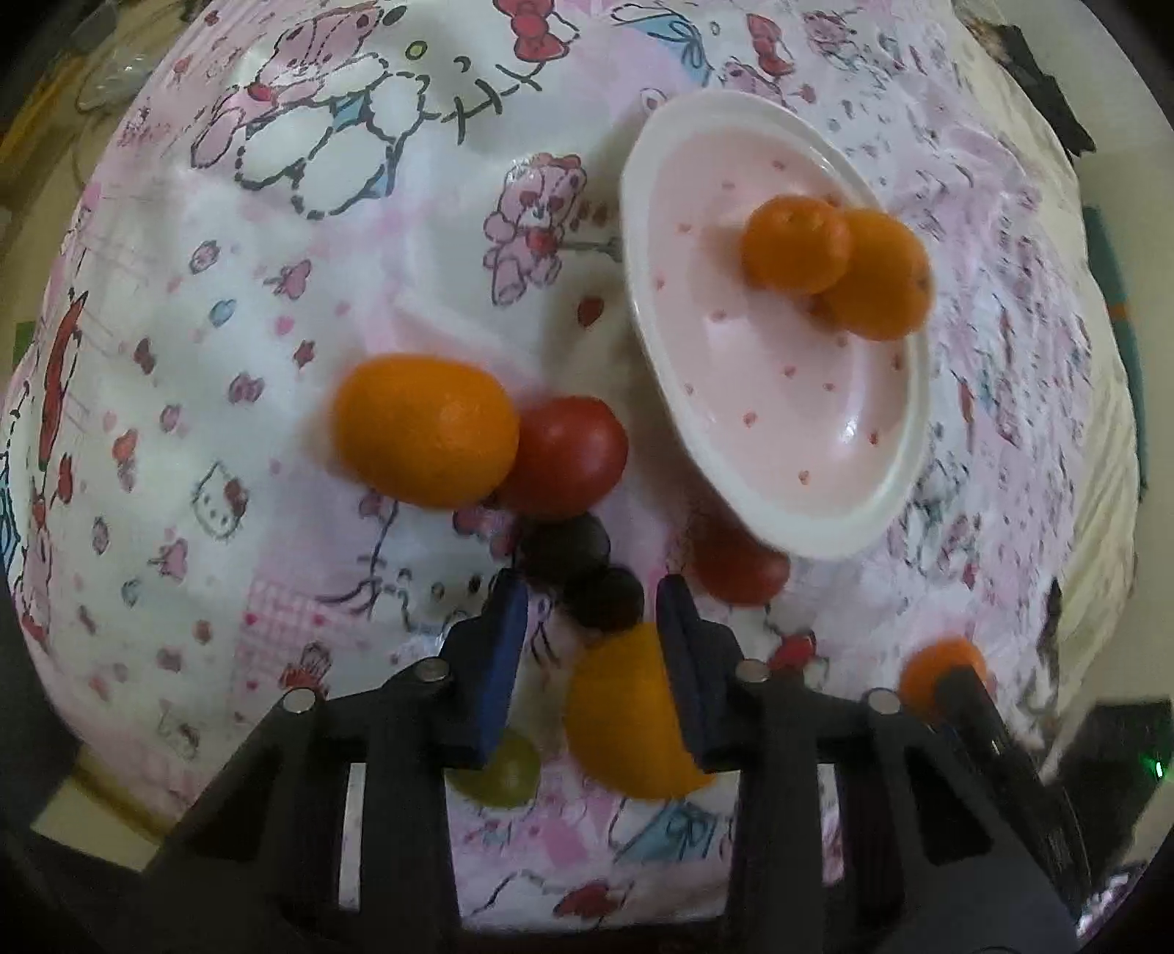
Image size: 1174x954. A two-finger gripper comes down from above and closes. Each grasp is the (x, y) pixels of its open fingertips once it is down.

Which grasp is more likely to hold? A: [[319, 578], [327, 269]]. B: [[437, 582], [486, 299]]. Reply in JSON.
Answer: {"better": "B", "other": "slips"}

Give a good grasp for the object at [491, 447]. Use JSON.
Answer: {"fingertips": [[401, 542], [445, 324]]}

